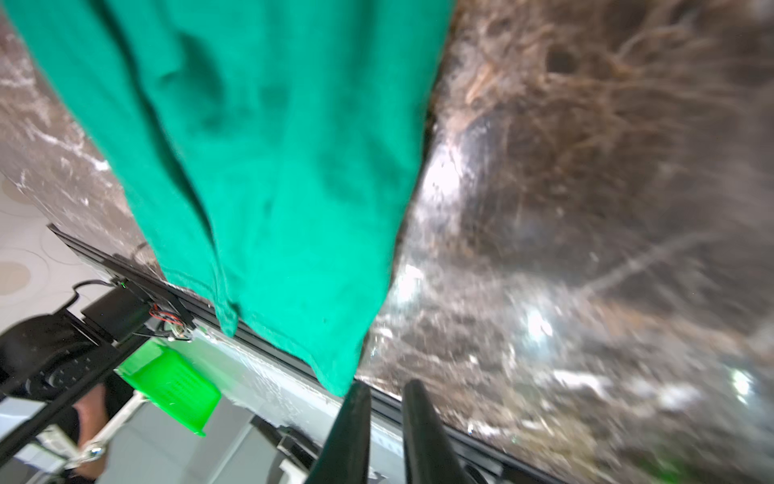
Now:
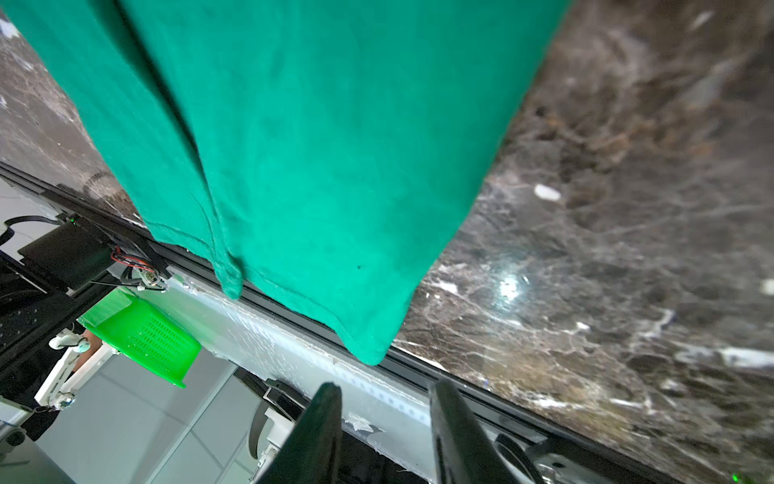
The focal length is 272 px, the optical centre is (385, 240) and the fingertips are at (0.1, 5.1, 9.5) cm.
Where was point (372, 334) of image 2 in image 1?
[336, 370]
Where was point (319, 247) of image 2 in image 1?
[293, 305]
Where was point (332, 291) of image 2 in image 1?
[307, 335]
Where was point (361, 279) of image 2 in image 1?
[327, 329]
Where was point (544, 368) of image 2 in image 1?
[469, 397]
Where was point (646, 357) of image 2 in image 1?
[519, 382]
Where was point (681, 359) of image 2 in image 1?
[538, 383]
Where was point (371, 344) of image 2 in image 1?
[335, 378]
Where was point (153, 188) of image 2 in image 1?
[173, 246]
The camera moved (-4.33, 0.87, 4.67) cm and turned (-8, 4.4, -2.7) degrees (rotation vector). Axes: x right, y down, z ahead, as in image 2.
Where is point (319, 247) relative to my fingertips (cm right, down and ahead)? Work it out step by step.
In image 1: (293, 305)
Lens distortion: small
Corrected for the turn = (293, 305) rotated by (8, -4.4, 2.7) degrees = (269, 262)
Shift in x = 269 - 319 = -50 px
Pixels from centre = 269 - 385 = -116 px
Depth = (focal length × move right - pixels from centre × move ahead) / shift = (272 × (-4.33) - (-116) × 4.67) / (-50) = (-1177.76 - (-541.72)) / (-50) = -636.04 / (-50) = 12.7 cm
Right of the camera = (x - centre x) × depth / focal length = (319 - 385) × 12.7 / 272 = -3.1 cm
Down from the camera = (y - centre y) × depth / focal length = (247 - 240) × 12.7 / 272 = 0.3 cm
From the fingertips = (right, down, depth) - fingertips = (-3.1, 0.3, 12.7) - (0.1, 5.1, 9.5) = (-3.2, -4.8, 3.2) cm
Between the fingers? no
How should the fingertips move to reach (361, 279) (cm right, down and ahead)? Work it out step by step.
In image 1: (327, 329)
Lens distortion: small
Corrected for the turn = (327, 329) rotated by (8, -4.4, 2.7) degrees = (304, 287)
Shift in x = 304 - 361 = -57 px
Pixels from centre = 304 - 385 = -81 px
Depth = (focal length × move right - pixels from centre × move ahead) / shift = (272 × (-4.33) - (-81) × 4.67) / (-57) = (-1177.76 - (-378.27)) / (-57) = -799.49 / (-57) = 14.0 cm
Right of the camera = (x - centre x) × depth / focal length = (361 - 385) × 14.0 / 272 = -1.2 cm
Down from the camera = (y - centre y) × depth / focal length = (279 - 240) × 14.0 / 272 = 2.0 cm
From the fingertips = (right, down, depth) - fingertips = (-1.2, 2.0, 14.0) - (0.1, 5.1, 9.5) = (-1.3, -3.1, 4.5) cm
Between the fingers? no
